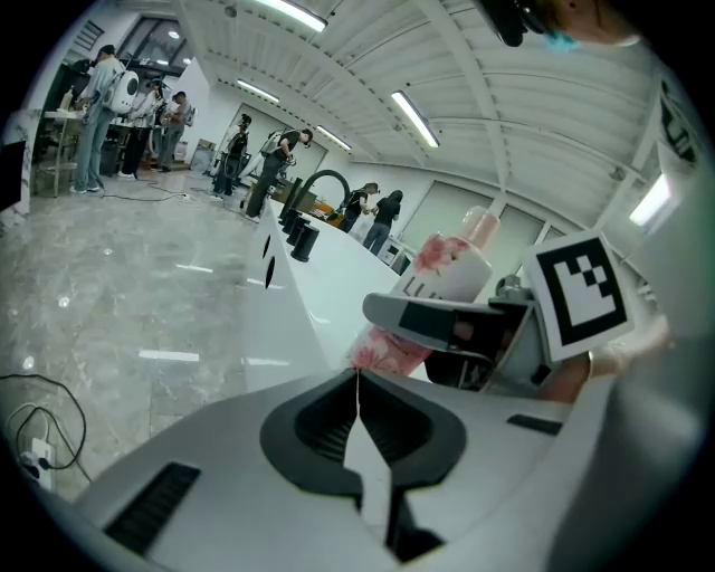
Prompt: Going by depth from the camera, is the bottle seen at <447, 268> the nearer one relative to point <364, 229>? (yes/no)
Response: Yes.

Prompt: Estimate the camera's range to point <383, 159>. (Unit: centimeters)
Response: 457.2 cm from the camera.

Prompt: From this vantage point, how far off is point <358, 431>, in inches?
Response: About 5.2 in.

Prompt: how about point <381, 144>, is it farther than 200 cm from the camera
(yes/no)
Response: Yes.

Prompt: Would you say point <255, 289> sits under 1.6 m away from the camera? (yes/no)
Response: Yes.

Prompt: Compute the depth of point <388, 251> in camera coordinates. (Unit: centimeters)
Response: I'd say 355.5 cm.

